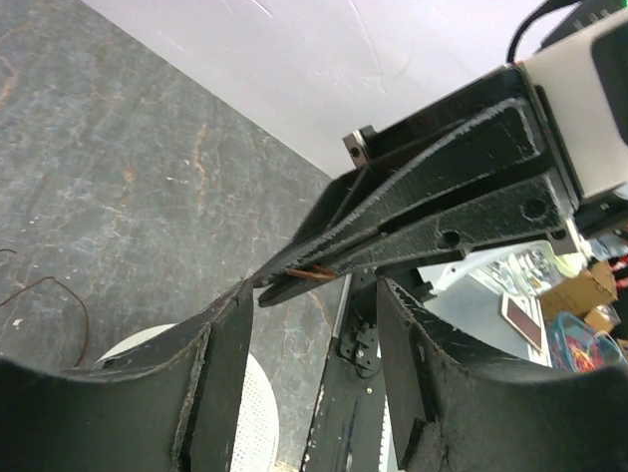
1. Compute the depth of the point at <513, 226> in camera coordinates. Use a full sentence.
In camera coordinates, the point at <513, 226> has a depth of 5.7 inches.
2. Estimate the distance from the camera to the point at <145, 350>. Use a full sentence.
The z-distance from the camera to the point at <145, 350> is 3.2 inches.
3. Give the 3D distance separating the point at <392, 261> and the point at <84, 155>. Use a full sentence.
The actual distance between the point at <392, 261> and the point at <84, 155> is close to 20.0 inches.
4. Give the depth of the point at <84, 155> relative to the camera. Use a full sentence.
In this image, the depth of the point at <84, 155> is roughly 20.5 inches.
5. Range to the point at <327, 190>? Use a full sentence.
Along the camera's viewing axis, the point at <327, 190> is 7.9 inches out.
6. how far is the point at <327, 190> from the point at <513, 226> in real life
Use a full sentence.
The point at <327, 190> lies at a distance from the point at <513, 226> of about 3.6 inches.
